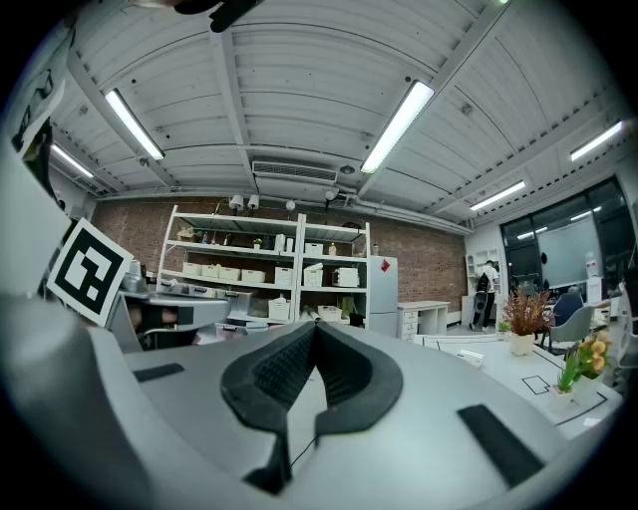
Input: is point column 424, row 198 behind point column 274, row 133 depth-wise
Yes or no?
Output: Yes.
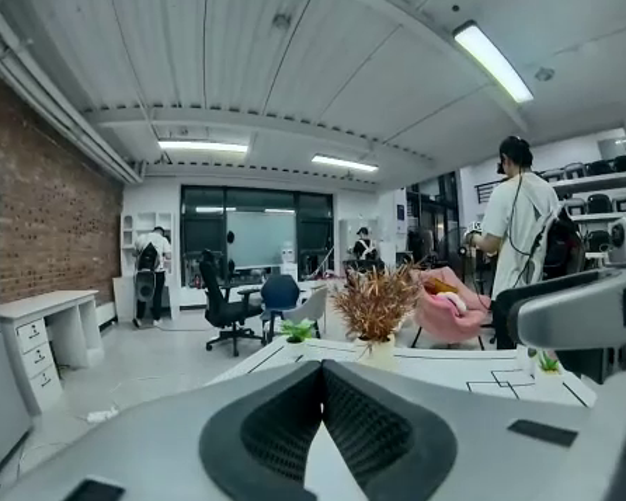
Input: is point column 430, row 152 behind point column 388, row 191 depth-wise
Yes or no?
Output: No.
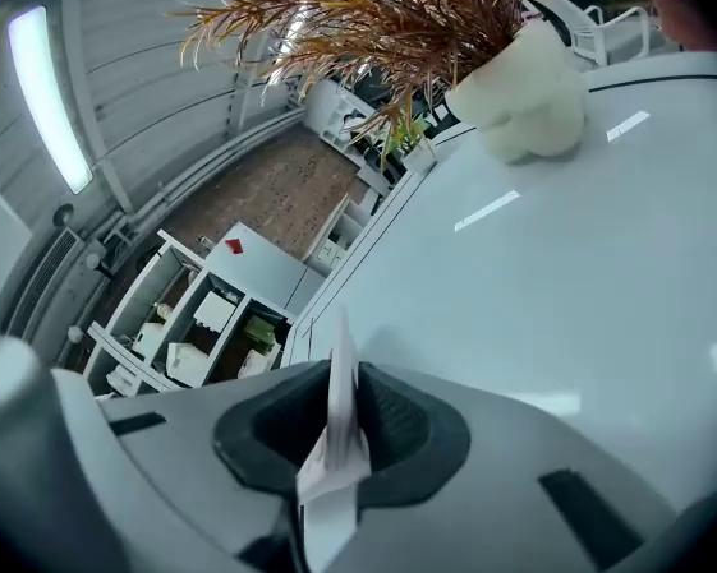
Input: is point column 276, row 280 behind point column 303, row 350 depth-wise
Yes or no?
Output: Yes.
